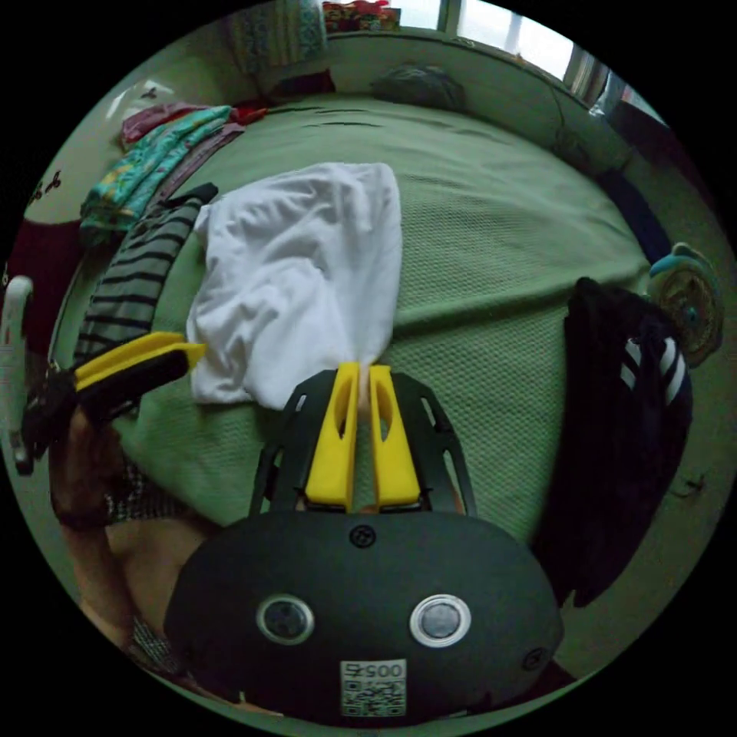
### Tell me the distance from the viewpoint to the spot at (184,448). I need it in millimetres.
215 mm

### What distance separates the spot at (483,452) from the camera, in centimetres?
20.6 cm

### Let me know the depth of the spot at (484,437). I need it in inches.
8.2 in

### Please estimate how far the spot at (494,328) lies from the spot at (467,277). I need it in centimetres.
7.3 cm

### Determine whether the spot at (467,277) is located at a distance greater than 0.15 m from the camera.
yes

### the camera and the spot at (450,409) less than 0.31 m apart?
yes

